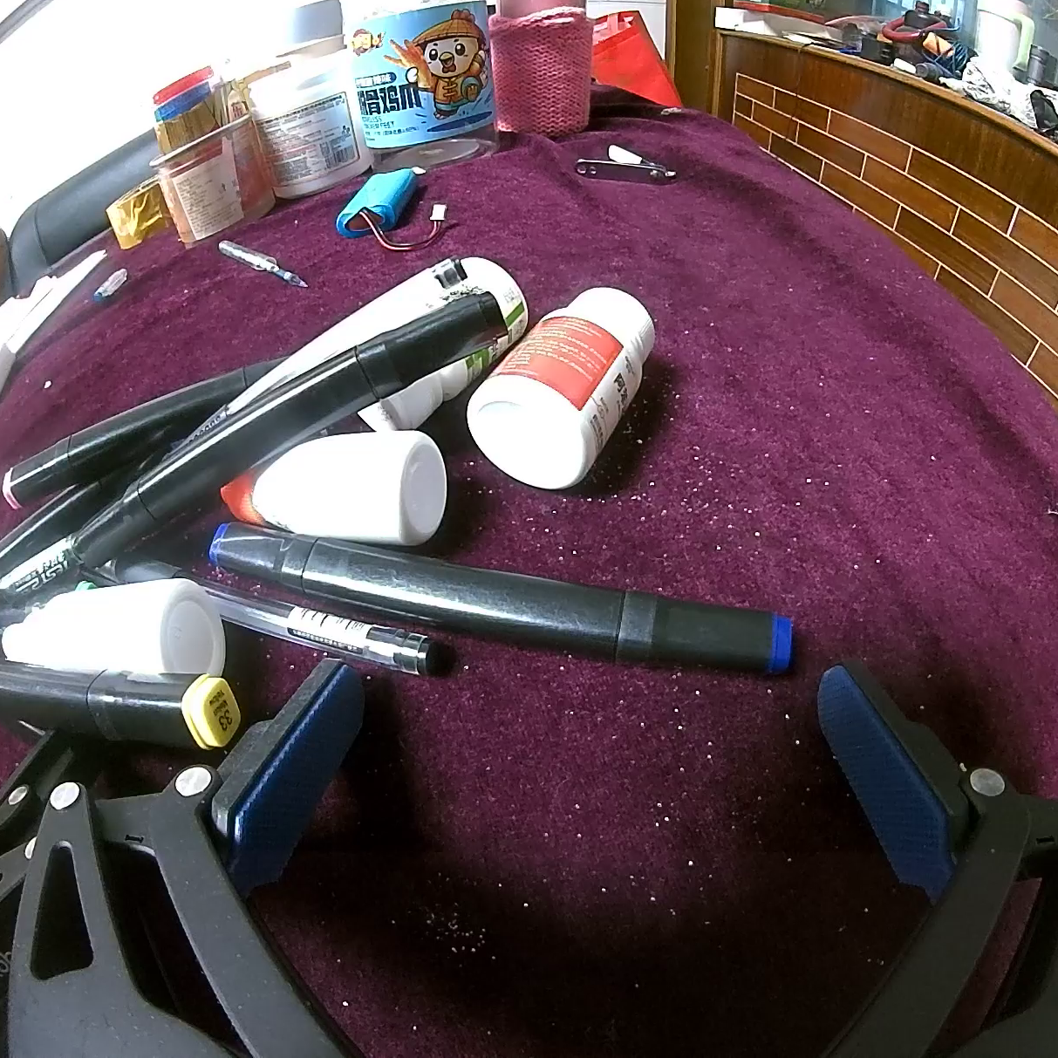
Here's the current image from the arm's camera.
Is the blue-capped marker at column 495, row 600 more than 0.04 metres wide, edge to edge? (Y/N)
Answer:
N
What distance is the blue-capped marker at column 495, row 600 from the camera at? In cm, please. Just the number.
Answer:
12.6
